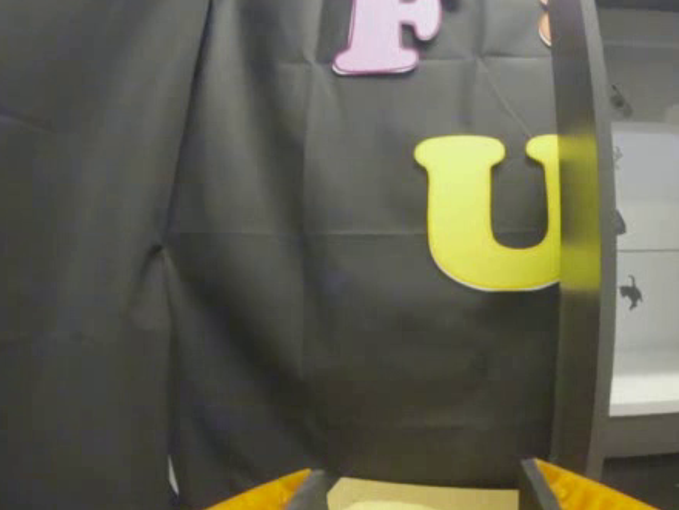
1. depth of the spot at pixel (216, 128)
93.7 centimetres.
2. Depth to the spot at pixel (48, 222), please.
70.8 centimetres.
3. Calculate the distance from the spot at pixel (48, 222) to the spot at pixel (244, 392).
50.2 centimetres.
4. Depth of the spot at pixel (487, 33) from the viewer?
86.3 centimetres.
